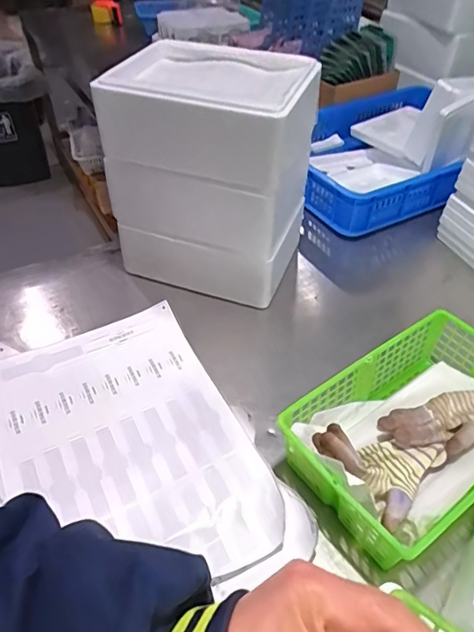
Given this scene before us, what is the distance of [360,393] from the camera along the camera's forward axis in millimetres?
724

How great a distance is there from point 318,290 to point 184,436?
42.0 centimetres

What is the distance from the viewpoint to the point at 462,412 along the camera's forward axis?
2.180 ft

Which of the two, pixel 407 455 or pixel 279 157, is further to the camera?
pixel 279 157

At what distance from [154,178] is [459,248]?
2.117 feet

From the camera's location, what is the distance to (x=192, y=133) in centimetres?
73.3

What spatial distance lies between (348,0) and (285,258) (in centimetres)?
97.7

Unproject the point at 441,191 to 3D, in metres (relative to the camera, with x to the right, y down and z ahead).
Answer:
(0.469, -0.286, 1.114)

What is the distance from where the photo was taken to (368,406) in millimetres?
741

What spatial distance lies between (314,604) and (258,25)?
187.2cm

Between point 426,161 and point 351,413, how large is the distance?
68.1 centimetres

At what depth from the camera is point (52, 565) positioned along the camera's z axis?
0.856ft

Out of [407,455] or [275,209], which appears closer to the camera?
[407,455]

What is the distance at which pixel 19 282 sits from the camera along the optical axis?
98.0 centimetres

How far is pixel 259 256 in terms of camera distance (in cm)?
84.3

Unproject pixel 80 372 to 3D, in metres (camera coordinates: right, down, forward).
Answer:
(-0.251, 0.090, 0.777)

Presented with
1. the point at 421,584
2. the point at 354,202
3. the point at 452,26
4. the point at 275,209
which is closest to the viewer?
the point at 421,584

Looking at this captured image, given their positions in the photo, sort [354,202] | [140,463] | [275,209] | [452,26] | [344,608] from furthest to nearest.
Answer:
[452,26] → [354,202] → [275,209] → [140,463] → [344,608]

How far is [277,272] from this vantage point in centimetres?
97.6

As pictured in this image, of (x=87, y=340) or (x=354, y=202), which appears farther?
(x=354, y=202)

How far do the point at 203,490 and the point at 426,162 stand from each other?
2.899 ft

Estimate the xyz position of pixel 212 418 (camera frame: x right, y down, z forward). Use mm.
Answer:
(-36, 152, 723)

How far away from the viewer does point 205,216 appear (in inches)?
32.49
